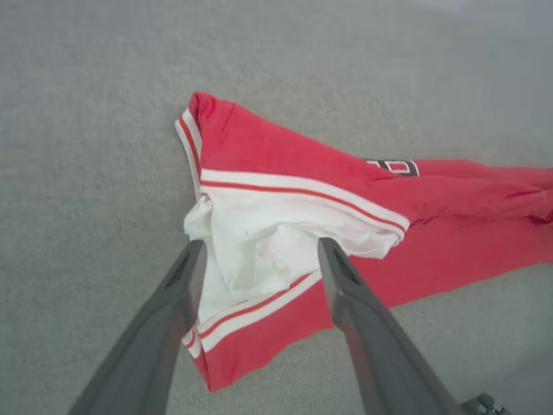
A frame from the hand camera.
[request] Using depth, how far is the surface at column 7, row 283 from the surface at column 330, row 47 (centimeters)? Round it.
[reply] 33 cm
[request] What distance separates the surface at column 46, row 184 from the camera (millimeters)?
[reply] 179 mm
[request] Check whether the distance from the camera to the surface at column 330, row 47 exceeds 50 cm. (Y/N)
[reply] N
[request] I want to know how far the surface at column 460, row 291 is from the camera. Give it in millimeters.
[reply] 276 mm
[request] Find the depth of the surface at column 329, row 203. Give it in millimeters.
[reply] 207 mm
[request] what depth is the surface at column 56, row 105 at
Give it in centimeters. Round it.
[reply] 19 cm
